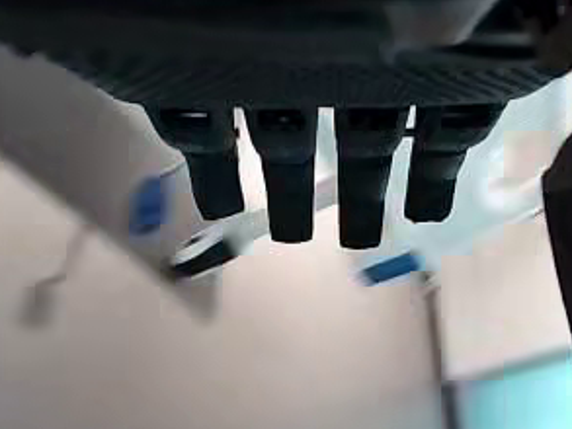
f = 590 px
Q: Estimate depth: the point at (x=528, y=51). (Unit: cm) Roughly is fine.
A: I'd estimate 7 centimeters.
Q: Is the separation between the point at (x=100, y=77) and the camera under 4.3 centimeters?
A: No
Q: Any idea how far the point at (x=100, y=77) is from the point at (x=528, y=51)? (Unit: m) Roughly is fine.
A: Close to 0.05 meters.
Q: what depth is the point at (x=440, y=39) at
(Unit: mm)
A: Roughly 64 millimeters from the viewpoint.
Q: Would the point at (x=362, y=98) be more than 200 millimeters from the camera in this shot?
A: No
